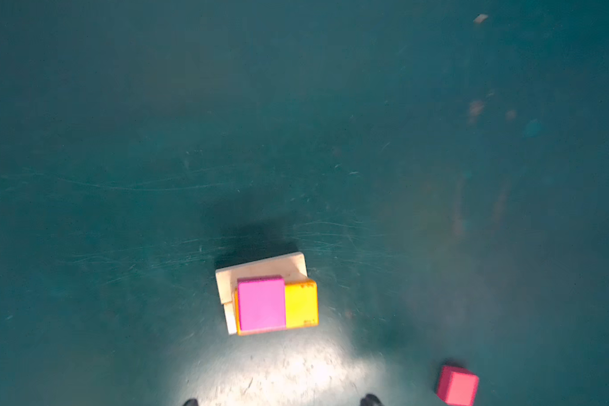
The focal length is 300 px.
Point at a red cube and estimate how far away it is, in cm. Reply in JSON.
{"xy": [458, 381], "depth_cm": 30.1}
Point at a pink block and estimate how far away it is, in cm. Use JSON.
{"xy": [259, 292], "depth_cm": 19.7}
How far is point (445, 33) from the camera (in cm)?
28.7
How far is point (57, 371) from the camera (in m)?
0.24
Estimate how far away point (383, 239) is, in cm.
28.9
